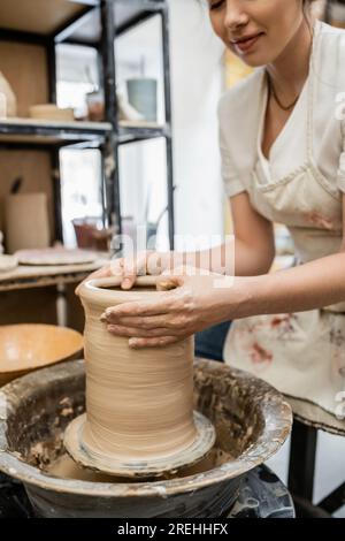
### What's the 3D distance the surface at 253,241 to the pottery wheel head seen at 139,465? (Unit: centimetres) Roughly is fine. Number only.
55

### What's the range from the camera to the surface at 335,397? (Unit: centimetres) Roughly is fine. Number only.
129

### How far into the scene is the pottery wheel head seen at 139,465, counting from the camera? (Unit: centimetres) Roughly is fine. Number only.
111

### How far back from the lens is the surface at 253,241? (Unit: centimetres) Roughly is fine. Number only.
148

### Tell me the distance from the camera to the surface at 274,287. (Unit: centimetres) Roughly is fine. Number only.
111

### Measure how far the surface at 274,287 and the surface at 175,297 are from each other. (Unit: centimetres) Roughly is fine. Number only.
16

